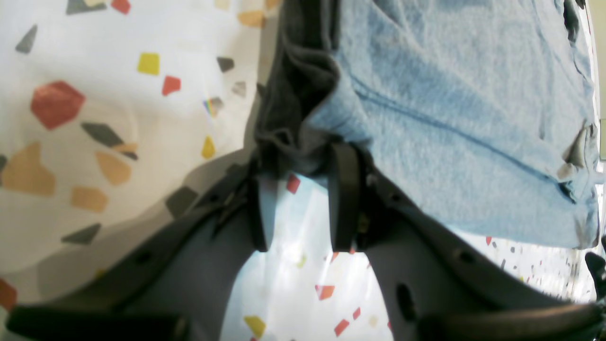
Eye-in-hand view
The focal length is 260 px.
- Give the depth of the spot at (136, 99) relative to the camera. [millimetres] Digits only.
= 97
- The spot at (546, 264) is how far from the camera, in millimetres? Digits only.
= 295
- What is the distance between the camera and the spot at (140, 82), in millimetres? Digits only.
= 98
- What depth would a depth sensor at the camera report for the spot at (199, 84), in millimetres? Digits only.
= 109
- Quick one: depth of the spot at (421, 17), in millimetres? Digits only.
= 186
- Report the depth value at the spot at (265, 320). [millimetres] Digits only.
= 123
